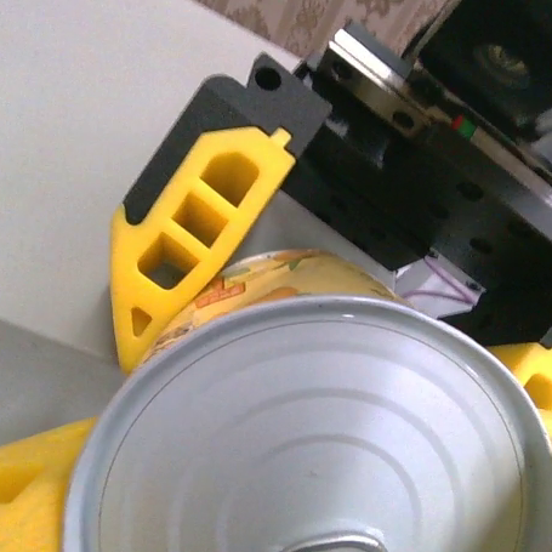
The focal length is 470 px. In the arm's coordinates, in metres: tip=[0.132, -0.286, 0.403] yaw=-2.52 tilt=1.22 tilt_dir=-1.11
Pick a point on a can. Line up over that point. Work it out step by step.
Can: pixel (343, 422)
Where the gripper would land: (259, 490)
Offset right in the picture: about -0.008 m (as if seen from straight overhead; perspective puts the point's pixel right of the landing spot)
Offset up in the picture: about -0.010 m (as if seen from straight overhead; perspective puts the point's pixel above the landing spot)
Picture right, in the arm's axes = (cos(yaw), sin(yaw)) = (cos(-2.52), sin(-2.52)) = (-0.813, -0.582)
Picture up, in the arm's axes = (-sin(yaw), cos(yaw)) = (0.582, -0.813)
Move = offset right * picture right + offset up * picture up = -0.008 * (-0.813, -0.582) + (-0.010) * (0.582, -0.813) = (0.001, 0.013) m
New position = tip + move = (0.132, -0.286) + (0.001, 0.013) = (0.133, -0.273) m
Length of the move = sqrt(0.001^2 + 0.013^2) = 0.013 m
Lined up to begin with (within 0.02 m)? 0.013 < 0.02, so yes
